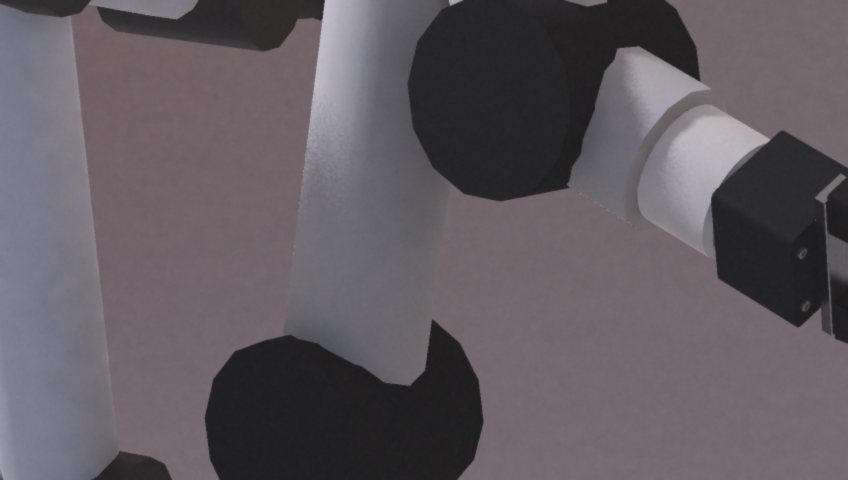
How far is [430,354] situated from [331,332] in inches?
2.38

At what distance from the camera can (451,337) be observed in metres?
1.763

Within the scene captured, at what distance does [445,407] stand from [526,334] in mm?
1033

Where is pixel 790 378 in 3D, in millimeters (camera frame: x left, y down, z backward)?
(-262, 99, -2686)

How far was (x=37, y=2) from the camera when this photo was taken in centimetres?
164.9

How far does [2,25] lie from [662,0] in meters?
0.293

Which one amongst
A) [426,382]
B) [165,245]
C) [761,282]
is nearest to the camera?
[761,282]

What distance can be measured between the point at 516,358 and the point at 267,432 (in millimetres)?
989

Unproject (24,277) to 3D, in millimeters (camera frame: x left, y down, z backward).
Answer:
(184, 17, -1727)

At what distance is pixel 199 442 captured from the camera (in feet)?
7.956

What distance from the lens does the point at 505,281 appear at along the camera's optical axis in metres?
2.937

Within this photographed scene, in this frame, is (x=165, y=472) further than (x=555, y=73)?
Yes

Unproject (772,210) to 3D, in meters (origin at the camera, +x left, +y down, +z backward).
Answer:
(-0.144, -0.012, -1.548)

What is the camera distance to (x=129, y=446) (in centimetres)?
240.6

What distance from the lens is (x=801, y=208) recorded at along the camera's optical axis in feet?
5.074

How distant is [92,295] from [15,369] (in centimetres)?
5.0

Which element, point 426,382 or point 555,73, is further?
point 426,382

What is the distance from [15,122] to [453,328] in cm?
110.7

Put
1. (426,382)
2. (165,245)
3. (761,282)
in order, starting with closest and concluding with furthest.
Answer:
(761,282) → (426,382) → (165,245)

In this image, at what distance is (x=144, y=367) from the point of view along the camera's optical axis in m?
2.606

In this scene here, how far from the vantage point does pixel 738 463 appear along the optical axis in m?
2.454

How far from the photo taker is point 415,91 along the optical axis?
163.5 cm
